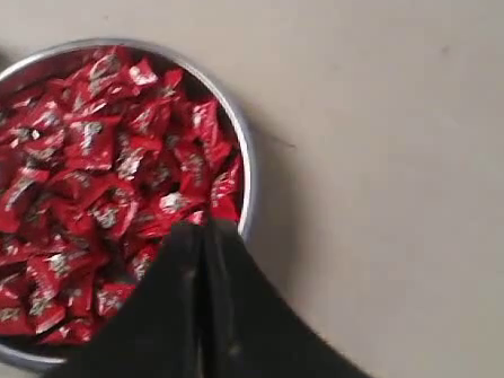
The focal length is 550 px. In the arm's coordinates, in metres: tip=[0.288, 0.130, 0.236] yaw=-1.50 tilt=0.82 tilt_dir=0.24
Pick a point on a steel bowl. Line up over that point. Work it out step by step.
Steel bowl: at (55, 61)
Going straight down, the gripper lands at: (267, 341)
Gap right in the picture: about -0.153 m
Gap up in the picture: about 0.196 m
Picture right, in the arm's axes = (cos(yaw), sin(yaw)) = (cos(-1.50), sin(-1.50)) = (0.071, -0.997)
Picture up, in the arm's axes = (-sin(yaw), cos(yaw)) = (0.997, 0.071)
Move = gap right * picture right + gap up * picture up = -0.153 * (0.071, -0.997) + 0.196 * (0.997, 0.071) = (0.185, 0.166) m
Goal = tip + move = (0.288, 0.130) + (0.185, 0.166) = (0.473, 0.296) m
Distance to move = sqrt(0.185^2 + 0.166^2) = 0.249 m
Lined up before the move (within 0.02 m)? 0.249 >= 0.02, so no
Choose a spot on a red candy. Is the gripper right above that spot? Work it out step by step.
Red candy: at (78, 168)
Going straight down, the gripper lands at: (267, 341)
Gap right in the picture: about -0.128 m
Gap up in the picture: about 0.109 m
Picture right, in the arm's axes = (cos(yaw), sin(yaw)) = (cos(-1.50), sin(-1.50)) = (0.071, -0.997)
Picture up, in the arm's axes = (-sin(yaw), cos(yaw)) = (0.997, 0.071)
Move = gap right * picture right + gap up * picture up = -0.128 * (0.071, -0.997) + 0.109 * (0.997, 0.071) = (0.100, 0.135) m
Goal = tip + move = (0.288, 0.130) + (0.100, 0.135) = (0.388, 0.265) m
Distance to move = sqrt(0.100^2 + 0.135^2) = 0.168 m
Lined up (within 0.02 m)? 0.168 >= 0.02, so no
